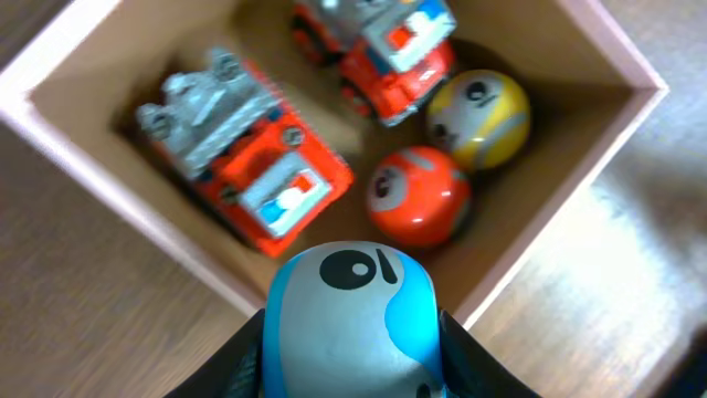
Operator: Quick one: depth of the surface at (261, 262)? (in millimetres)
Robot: Estimated at 190 millimetres.
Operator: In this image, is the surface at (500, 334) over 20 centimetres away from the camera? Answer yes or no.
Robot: Yes.
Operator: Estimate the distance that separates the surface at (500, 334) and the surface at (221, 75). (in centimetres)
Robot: Estimated: 25.3 centimetres.
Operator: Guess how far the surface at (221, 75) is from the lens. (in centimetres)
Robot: Close to 16.6 centimetres.
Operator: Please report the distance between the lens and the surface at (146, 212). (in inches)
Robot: I'd estimate 5.2 inches.
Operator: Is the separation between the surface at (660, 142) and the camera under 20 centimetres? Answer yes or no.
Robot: No.
